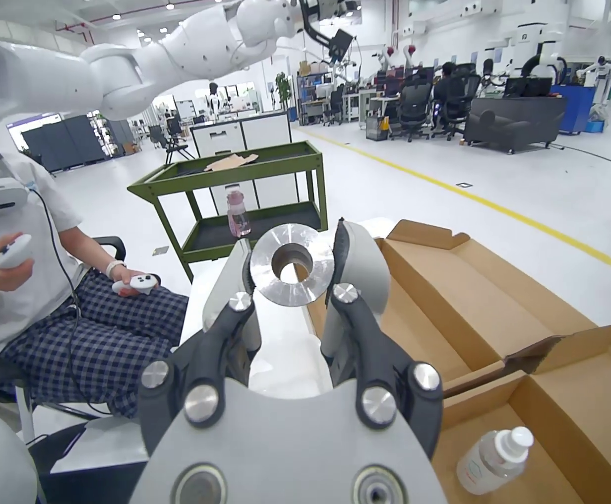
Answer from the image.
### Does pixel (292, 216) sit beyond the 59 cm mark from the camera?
Yes

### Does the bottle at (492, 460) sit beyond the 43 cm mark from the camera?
No

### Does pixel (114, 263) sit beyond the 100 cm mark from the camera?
No

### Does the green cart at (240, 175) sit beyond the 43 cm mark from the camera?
Yes

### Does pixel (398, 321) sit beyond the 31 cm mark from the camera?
Yes

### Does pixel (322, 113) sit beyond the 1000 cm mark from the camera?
No

